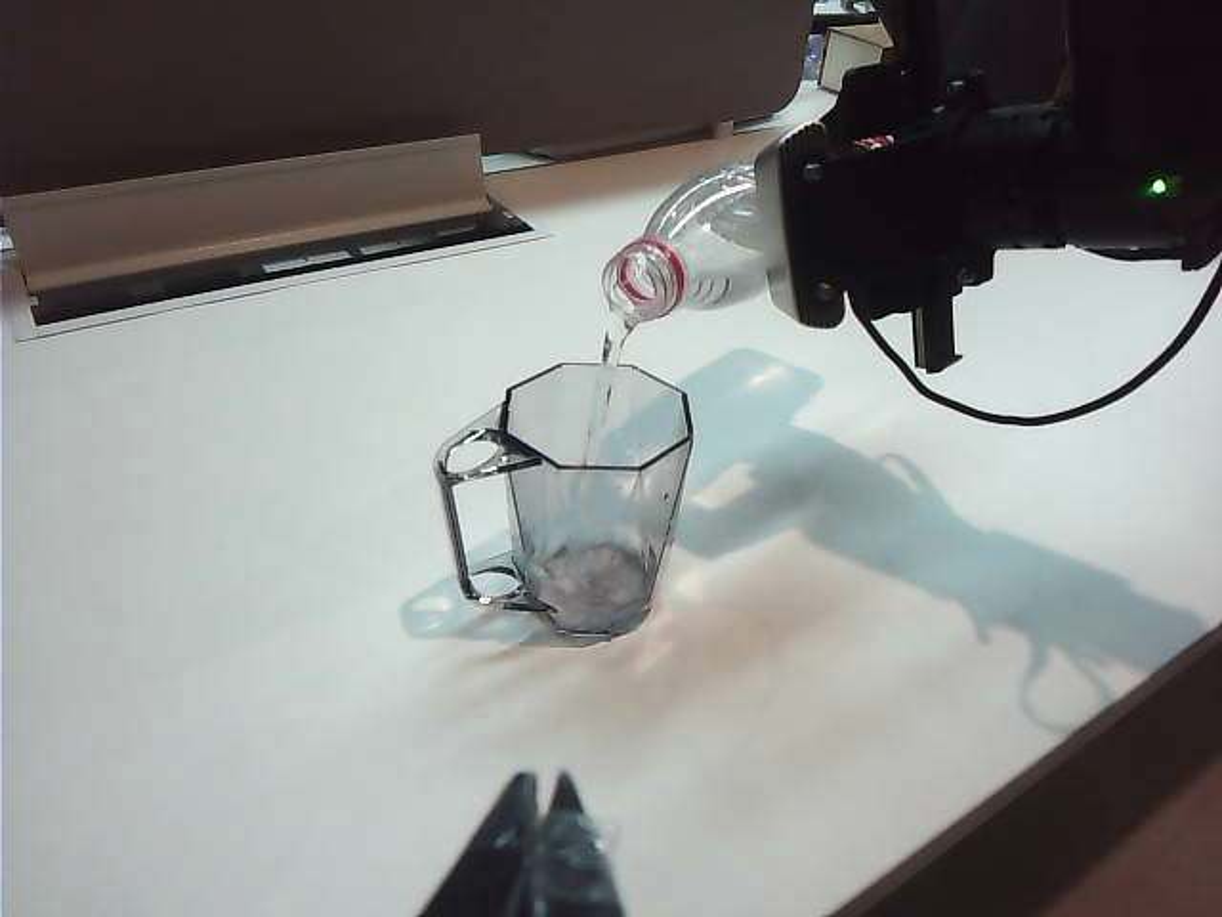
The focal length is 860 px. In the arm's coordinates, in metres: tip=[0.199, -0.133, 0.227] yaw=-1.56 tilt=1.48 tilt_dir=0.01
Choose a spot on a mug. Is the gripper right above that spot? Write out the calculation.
Mug: pixel (594, 488)
Going straight down, the gripper lands: below the picture
Offset right in the picture ≈ -0.004 m
Offset up in the picture ≈ 0.214 m
Picture right, in the arm's axes = (cos(yaw), sin(yaw)) = (cos(-1.56), sin(-1.56)) = (0.011, -1.000)
Picture up, in the arm's axes = (-sin(yaw), cos(yaw)) = (1.000, 0.011)
Move = offset right × picture right + offset up × picture up = -0.004 × (0.011, -1.000) + 0.214 × (1.000, 0.011) = (0.214, 0.006) m
Goal = tip + move = (0.199, -0.133) + (0.214, 0.006) = (0.413, -0.127) m
Length of the move = √(0.214² + 0.006²) = 0.214 m
Lined up (within 0.02 m)? 0.214 ≥ 0.02, so no
